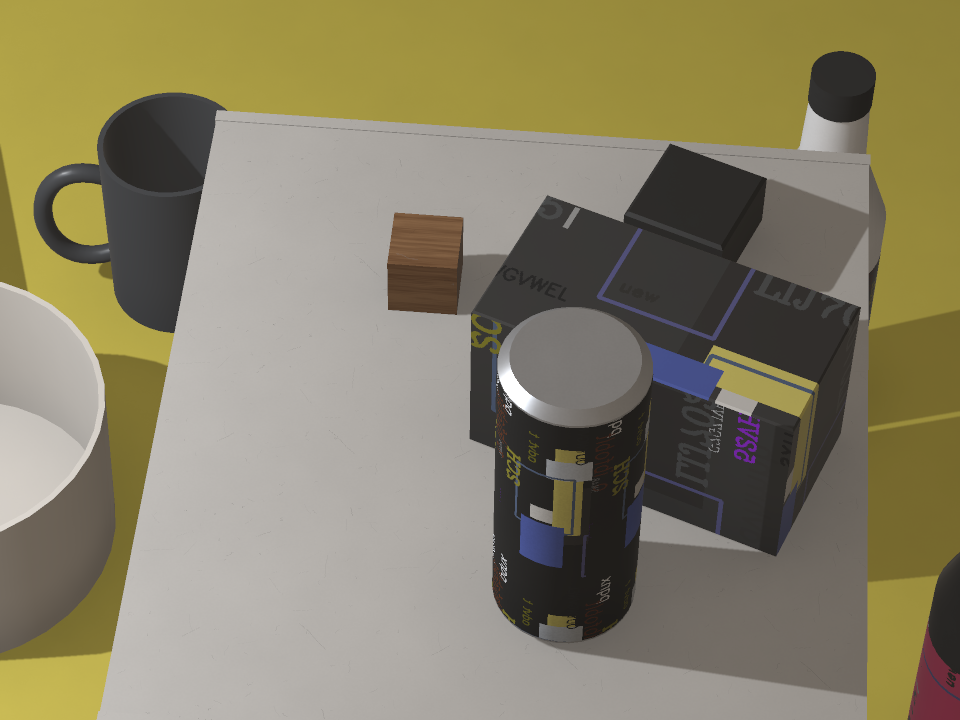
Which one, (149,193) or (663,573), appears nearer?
(663,573)

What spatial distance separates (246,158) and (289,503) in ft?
0.601

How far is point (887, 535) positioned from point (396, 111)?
0.388m

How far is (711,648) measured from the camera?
112.3 cm

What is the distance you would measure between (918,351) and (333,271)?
18.59 inches

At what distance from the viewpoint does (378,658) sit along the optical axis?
3.669 feet

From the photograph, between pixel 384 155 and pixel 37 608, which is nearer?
pixel 384 155

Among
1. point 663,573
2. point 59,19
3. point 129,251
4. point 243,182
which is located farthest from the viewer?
point 59,19

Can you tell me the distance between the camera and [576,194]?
127.0 cm

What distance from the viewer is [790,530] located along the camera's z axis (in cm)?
115.8

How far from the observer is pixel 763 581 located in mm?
1142

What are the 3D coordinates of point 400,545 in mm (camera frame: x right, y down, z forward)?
(-30, 70, 1152)

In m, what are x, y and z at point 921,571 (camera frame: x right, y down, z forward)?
(0.219, 0.105, 1.519)

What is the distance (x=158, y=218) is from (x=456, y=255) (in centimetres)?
37.2

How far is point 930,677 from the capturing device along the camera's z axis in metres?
1.364

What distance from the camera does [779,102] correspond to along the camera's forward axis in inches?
68.12

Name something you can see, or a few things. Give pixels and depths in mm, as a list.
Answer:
- mug (138, 218): 1551 mm
- block (700, 203): 1229 mm

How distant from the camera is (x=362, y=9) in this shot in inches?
69.91
